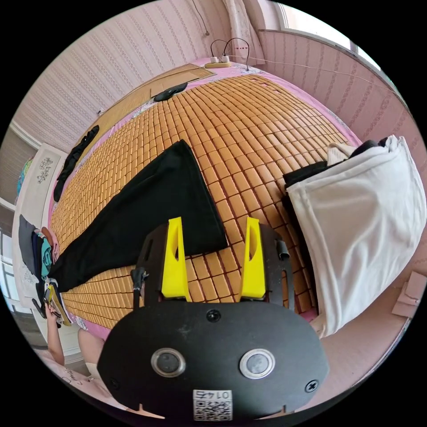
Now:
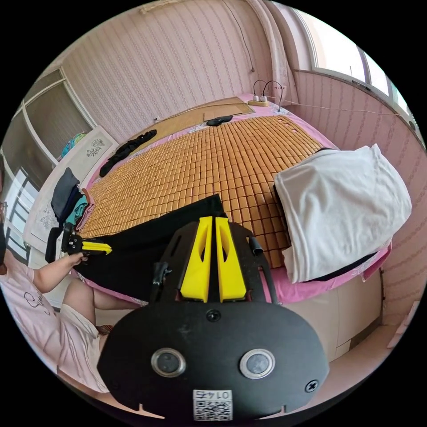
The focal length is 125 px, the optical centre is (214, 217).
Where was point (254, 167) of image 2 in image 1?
[236, 155]
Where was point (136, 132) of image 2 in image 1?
[81, 134]
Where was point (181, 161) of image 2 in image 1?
[125, 164]
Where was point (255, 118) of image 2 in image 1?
[219, 80]
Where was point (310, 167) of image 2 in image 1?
[368, 191]
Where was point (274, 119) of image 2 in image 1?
[245, 80]
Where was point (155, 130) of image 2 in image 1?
[97, 127]
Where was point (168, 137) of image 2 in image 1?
[110, 131]
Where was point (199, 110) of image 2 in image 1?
[145, 87]
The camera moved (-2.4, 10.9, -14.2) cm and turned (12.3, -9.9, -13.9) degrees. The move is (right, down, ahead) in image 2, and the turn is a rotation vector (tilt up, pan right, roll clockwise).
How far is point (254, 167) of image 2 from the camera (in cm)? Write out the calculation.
Same point in image 1: (236, 155)
Lens distortion: too large to triangulate
Estimated depth: about 37.1 cm
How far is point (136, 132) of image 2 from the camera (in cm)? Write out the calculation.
Same point in image 1: (81, 134)
Lens distortion: too large to triangulate
Estimated depth: about 135.6 cm
